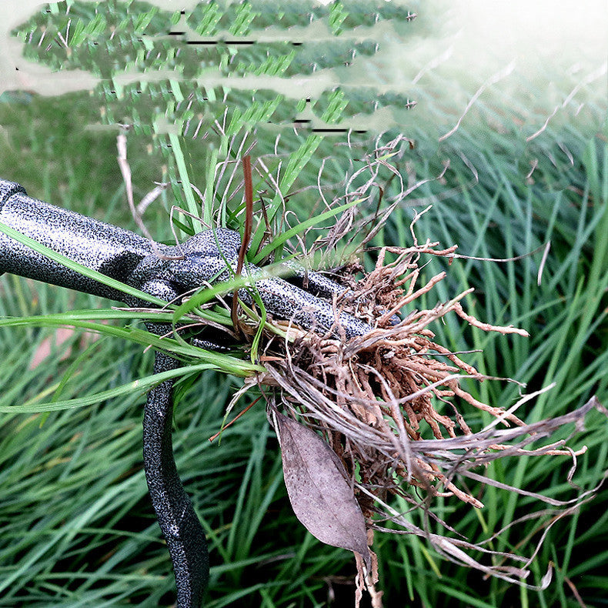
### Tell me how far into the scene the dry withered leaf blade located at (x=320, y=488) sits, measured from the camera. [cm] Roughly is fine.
About 41 centimetres.

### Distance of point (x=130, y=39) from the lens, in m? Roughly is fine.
Estimated at 0.54 metres.

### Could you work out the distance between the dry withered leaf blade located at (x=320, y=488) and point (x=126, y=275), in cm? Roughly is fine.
Roughly 14 centimetres.

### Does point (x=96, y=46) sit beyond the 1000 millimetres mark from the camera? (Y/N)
N

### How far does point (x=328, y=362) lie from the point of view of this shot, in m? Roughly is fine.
0.42 metres.

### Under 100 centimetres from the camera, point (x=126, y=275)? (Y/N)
Y

